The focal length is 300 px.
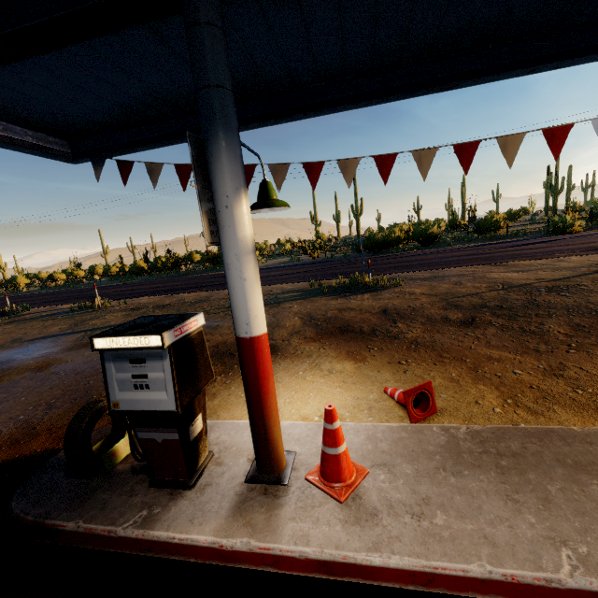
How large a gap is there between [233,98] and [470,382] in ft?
14.5

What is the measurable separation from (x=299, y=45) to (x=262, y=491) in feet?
14.5

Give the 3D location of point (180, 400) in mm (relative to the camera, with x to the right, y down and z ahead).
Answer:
(-979, 840, 2477)

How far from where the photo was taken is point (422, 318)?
692cm

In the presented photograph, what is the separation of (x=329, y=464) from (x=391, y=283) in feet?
28.4

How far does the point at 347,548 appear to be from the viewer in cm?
208

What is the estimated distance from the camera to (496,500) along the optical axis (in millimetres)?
2301

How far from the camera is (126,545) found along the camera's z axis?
2410 millimetres

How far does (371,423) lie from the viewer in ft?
11.1

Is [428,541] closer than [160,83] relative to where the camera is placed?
Yes

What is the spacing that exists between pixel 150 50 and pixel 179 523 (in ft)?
14.3

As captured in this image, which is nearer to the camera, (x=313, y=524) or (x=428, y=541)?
(x=428, y=541)

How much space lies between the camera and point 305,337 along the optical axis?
21.7ft

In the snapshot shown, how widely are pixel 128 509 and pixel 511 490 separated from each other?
319 centimetres

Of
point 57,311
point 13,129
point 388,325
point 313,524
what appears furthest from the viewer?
point 57,311

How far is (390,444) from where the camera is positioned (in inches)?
119

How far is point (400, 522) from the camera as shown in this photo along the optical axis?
7.26ft

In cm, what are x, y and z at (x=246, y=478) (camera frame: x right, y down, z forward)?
(-49, 166, 276)

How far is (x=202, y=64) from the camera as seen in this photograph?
2.07 metres

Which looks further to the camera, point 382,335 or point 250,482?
point 382,335

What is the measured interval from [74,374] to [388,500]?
6.76 m

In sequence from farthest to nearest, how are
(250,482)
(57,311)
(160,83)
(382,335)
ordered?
(57,311) → (382,335) → (160,83) → (250,482)

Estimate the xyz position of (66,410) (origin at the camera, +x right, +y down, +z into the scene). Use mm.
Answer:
(-3798, 1826, 4891)
